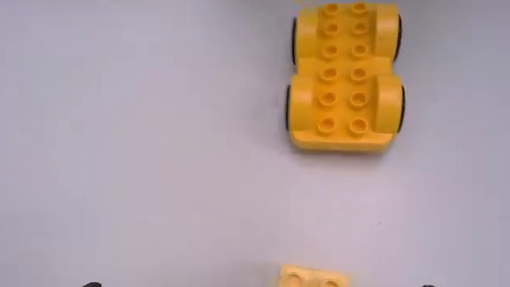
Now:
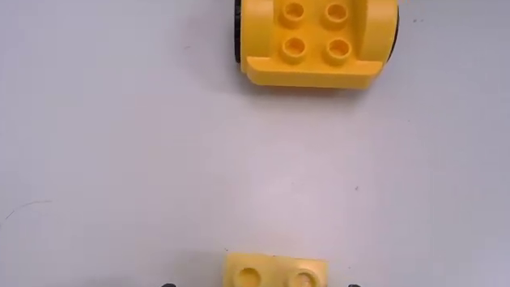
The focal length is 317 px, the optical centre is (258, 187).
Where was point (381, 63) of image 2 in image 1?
[392, 135]
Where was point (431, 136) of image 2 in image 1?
[437, 184]
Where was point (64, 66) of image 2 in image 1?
[173, 135]
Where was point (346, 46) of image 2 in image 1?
[364, 124]
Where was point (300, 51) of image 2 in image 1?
[331, 127]
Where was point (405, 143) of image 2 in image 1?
[415, 190]
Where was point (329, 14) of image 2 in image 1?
[353, 100]
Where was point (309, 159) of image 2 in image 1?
[340, 201]
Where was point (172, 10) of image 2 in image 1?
[243, 94]
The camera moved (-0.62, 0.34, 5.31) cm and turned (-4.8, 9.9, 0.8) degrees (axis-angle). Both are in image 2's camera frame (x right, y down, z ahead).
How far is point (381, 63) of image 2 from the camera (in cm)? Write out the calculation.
Same point in image 1: (392, 135)
Lens distortion: small
With the camera's turn undone = (392, 135) rotated by (4.8, -9.9, -0.8) degrees = (332, 109)
Disparity in x = 332 - 381 = -49 px
Pixels from centre = 332 - 258 = 74 px
Depth = (focal length * move right - pixels from centre * move ahead) / disparity = (317 * (-0.62) - 74 * 5.31) / (-49) = (-196.54 - 392.94) / (-49) = -589.48 / (-49) = 12.0 cm
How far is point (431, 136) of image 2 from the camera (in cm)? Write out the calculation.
Same point in image 1: (437, 184)
Lens distortion: small
With the camera's turn undone = (437, 184) rotated by (4.8, -9.9, -0.8) degrees = (371, 157)
Disparity in x = 371 - 431 = -60 px
Pixels from centre = 371 - 258 = 113 px
Depth = (focal length * move right - pixels from centre * move ahead) / disparity = (317 * (-0.62) - 113 * 5.31) / (-60) = (-196.54 - 600.03) / (-60) = -796.57 / (-60) = 13.3 cm
